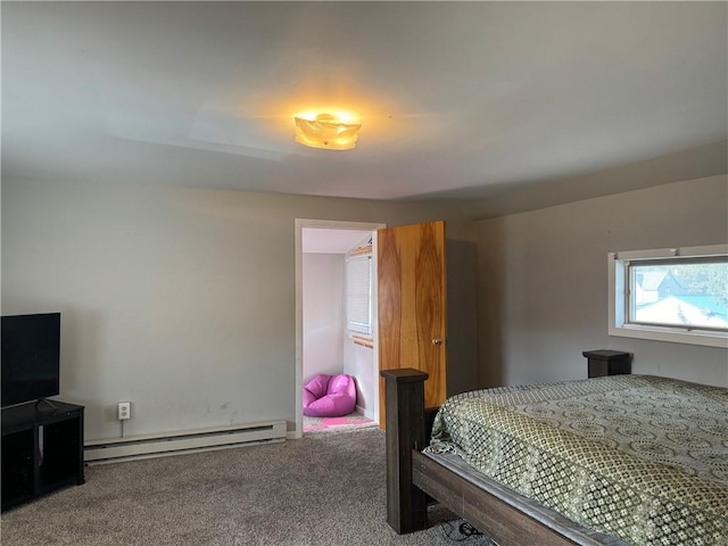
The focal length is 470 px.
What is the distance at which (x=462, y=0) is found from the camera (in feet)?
4.17

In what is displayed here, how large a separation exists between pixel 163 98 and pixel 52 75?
1.23 feet

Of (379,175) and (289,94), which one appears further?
(379,175)

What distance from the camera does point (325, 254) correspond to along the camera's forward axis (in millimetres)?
5992

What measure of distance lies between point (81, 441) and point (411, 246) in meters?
2.82

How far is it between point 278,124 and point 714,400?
263 centimetres

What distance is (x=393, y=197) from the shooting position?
417cm

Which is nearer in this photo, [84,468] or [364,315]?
[84,468]

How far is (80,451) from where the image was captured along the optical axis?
3029 mm

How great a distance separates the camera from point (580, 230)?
12.3 ft

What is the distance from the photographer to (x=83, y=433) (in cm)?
320

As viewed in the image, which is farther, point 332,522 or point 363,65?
point 332,522

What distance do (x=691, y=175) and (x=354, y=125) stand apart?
2210 mm

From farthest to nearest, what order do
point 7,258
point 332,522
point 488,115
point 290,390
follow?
1. point 290,390
2. point 7,258
3. point 332,522
4. point 488,115

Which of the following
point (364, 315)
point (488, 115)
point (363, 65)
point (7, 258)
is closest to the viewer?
point (363, 65)

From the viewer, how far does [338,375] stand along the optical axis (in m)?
5.73

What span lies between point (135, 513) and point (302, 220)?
2416 millimetres

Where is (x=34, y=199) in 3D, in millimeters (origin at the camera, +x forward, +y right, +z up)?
(3320, -2340, 521)

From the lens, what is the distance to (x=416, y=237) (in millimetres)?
4051

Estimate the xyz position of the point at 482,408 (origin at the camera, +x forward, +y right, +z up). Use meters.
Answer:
(2.17, 0.55, -0.63)

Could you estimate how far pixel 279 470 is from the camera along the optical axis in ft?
10.7

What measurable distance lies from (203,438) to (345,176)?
2.30 meters

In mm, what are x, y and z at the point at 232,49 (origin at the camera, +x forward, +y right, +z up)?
(1518, -427, 726)
